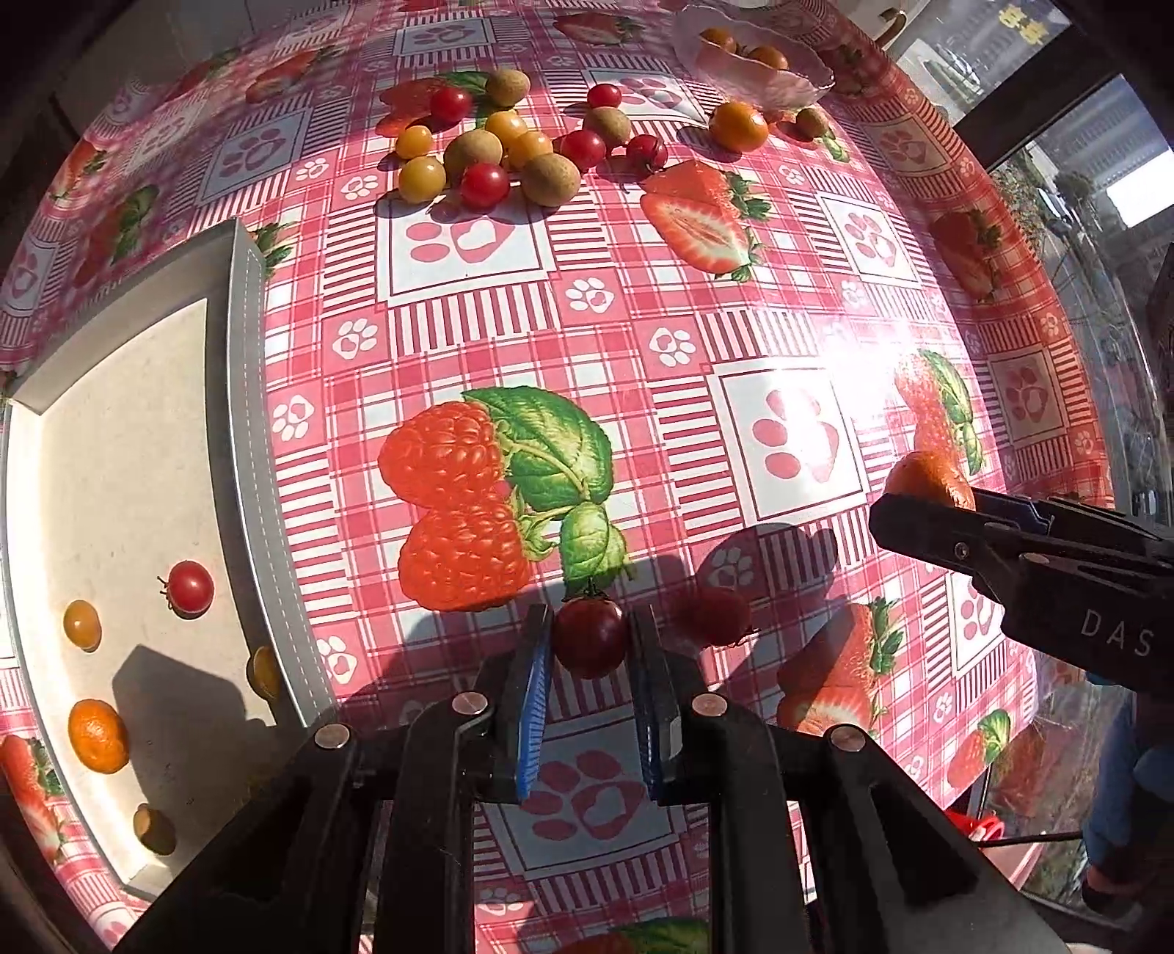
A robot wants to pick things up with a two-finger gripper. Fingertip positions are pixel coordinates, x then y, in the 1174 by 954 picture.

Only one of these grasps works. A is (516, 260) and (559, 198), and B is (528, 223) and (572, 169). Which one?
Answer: B

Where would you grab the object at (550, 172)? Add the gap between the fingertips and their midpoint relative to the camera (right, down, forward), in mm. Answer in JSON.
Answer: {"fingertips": [[523, 227], [585, 171]], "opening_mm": 52, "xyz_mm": [-16, -141, 175]}

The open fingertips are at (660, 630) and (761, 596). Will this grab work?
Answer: Yes

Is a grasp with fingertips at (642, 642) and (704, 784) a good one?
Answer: No

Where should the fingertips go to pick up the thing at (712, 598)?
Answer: [[698, 669], [726, 559]]

